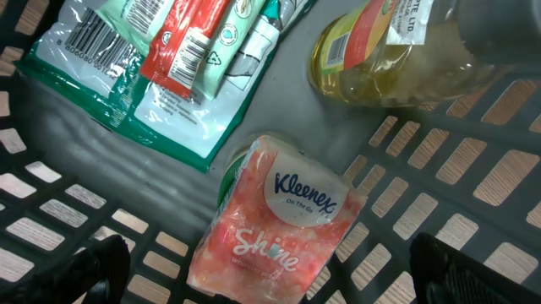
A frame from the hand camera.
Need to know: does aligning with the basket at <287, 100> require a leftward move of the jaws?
No
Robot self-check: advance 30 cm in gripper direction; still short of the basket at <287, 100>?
No
